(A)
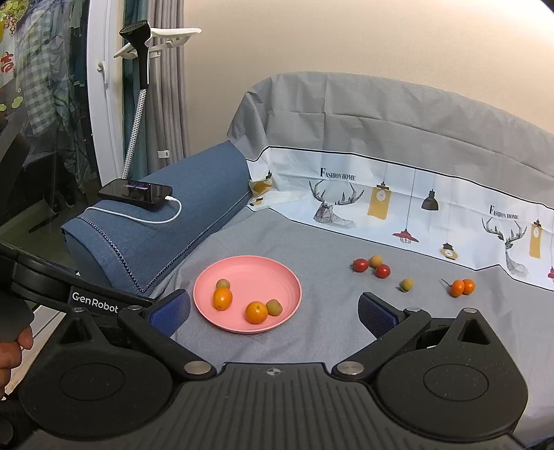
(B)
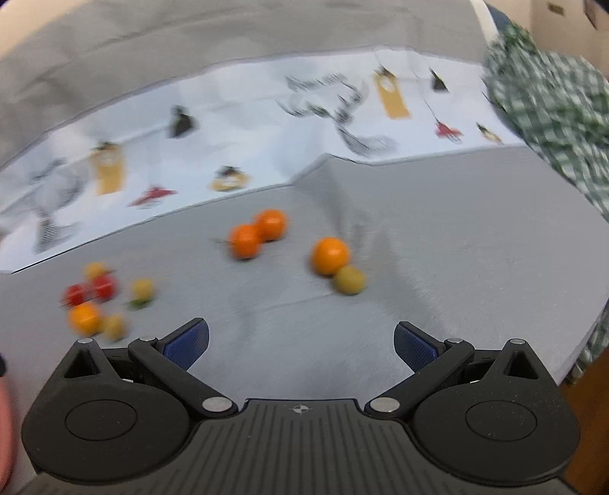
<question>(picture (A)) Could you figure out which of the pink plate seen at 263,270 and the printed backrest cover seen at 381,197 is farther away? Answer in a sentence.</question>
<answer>In terms of distance to the camera, between the pink plate seen at 263,270 and the printed backrest cover seen at 381,197 the larger belongs to the printed backrest cover.</answer>
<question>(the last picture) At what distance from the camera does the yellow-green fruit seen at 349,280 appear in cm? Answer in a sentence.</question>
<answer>The yellow-green fruit seen at 349,280 is at a depth of 27.1 centimeters.</answer>
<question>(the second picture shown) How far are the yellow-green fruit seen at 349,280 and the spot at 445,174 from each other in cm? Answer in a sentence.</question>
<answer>The distance separating the yellow-green fruit seen at 349,280 and the spot at 445,174 is roughly 29.1 centimeters.</answer>
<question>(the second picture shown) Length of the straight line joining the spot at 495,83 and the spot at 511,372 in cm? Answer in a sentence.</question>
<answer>The spot at 495,83 and the spot at 511,372 sit about 88.7 centimeters from each other.</answer>
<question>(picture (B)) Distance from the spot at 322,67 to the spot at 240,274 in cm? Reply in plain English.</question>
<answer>Straight-line distance, the spot at 240,274 to the spot at 322,67: 48.0 centimeters.</answer>
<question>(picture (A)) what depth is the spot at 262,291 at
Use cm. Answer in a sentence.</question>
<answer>Looking through the camera, the spot at 262,291 is about 48.6 centimeters away.</answer>
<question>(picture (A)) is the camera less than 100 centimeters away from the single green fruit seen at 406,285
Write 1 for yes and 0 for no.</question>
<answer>1</answer>
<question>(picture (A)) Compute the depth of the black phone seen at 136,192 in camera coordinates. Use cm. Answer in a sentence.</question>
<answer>Relative to the camera, the black phone seen at 136,192 sits at a depth of 46.4 centimeters.</answer>
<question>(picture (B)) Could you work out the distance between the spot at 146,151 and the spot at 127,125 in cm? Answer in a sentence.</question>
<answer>In the real scene, the spot at 146,151 and the spot at 127,125 are separated by 6.9 centimeters, point to point.</answer>
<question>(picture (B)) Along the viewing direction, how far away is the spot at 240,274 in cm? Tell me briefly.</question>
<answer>The spot at 240,274 is at a depth of 30.4 centimeters.</answer>
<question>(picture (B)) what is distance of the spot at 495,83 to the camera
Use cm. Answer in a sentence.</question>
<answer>The distance from the camera to the spot at 495,83 is 57.3 centimeters.</answer>
